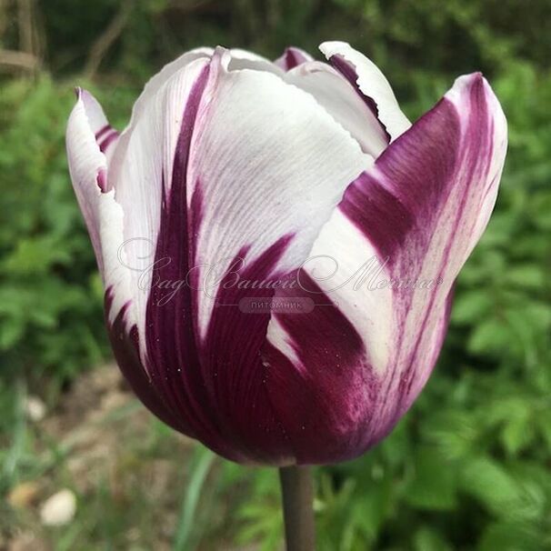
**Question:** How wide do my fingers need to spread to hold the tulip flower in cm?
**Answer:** 6.5

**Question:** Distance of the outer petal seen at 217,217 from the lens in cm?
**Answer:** 18.4

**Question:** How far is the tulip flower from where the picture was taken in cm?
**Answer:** 18.3

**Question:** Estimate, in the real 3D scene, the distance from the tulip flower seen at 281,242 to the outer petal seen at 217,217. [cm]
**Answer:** 1.0

